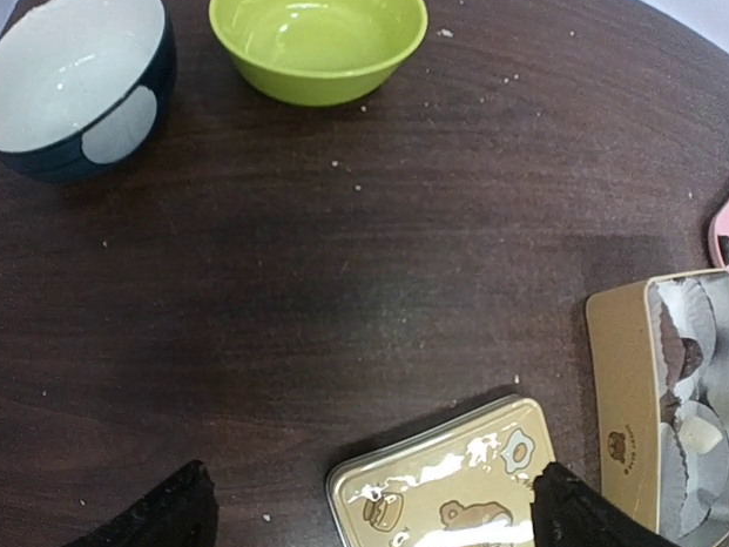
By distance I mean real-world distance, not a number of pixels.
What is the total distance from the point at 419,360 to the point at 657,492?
0.503 ft

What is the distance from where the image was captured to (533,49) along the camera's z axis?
26.1 cm

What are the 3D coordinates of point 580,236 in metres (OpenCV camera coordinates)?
(0.138, -0.024, 0.227)

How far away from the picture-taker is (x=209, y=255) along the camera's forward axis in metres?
0.18

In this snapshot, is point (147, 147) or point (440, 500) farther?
point (147, 147)

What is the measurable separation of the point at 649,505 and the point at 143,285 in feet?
0.96

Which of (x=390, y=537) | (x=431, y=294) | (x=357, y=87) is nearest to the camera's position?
(x=390, y=537)

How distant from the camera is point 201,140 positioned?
0.20 m

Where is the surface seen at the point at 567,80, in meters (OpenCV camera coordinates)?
(0.160, -0.154, 0.260)

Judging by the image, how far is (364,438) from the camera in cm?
17.9

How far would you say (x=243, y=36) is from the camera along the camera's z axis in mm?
193

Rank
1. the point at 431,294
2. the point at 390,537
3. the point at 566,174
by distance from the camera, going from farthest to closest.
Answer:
the point at 566,174 > the point at 431,294 > the point at 390,537

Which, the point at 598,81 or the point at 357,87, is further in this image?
the point at 598,81

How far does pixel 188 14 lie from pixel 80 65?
0.397 feet

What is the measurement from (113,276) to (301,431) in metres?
0.12

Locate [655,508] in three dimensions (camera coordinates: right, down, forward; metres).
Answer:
(0.157, 0.125, 0.146)

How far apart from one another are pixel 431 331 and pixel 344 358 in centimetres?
4.6

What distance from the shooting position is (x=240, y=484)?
163 mm

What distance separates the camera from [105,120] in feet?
0.43

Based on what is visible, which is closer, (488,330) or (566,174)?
(488,330)

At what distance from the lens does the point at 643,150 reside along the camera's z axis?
261 mm

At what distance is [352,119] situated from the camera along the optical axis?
8.48 inches

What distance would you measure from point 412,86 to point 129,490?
0.28 metres
